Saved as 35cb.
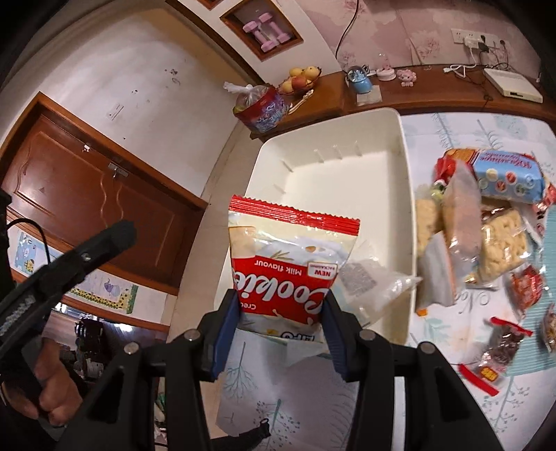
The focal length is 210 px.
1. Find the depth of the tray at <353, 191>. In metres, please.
0.32 metres
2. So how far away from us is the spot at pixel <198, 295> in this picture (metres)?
1.48 metres
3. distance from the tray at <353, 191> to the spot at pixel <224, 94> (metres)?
2.47 metres
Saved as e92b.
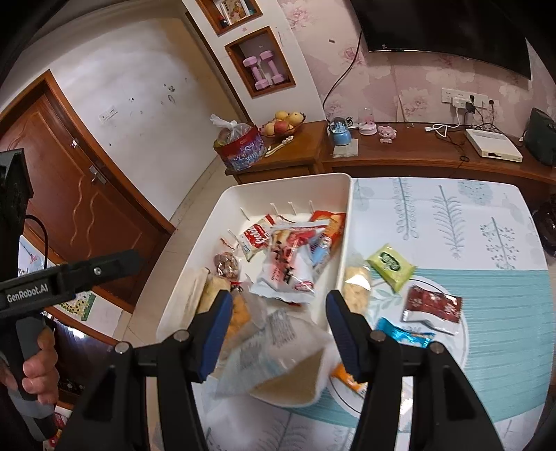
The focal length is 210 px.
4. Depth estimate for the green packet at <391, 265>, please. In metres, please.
0.26 metres
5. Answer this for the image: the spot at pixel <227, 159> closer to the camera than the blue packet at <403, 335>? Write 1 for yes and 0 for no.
0
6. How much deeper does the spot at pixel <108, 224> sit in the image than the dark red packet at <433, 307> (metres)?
1.18 metres
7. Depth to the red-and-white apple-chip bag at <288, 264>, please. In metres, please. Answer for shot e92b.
0.24 metres
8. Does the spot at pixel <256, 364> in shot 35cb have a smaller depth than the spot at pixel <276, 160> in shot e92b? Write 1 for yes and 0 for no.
1
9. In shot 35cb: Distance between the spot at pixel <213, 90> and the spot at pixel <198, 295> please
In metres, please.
2.16 metres
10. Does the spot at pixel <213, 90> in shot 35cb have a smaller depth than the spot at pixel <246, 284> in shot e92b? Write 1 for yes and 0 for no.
0
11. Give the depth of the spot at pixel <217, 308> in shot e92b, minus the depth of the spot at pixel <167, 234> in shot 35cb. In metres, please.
-1.69 metres
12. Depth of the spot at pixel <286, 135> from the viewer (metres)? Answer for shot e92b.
0.99 metres
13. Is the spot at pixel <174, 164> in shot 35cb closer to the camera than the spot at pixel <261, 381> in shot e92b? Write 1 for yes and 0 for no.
0
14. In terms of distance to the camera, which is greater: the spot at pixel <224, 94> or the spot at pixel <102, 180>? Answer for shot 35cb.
the spot at pixel <224, 94>
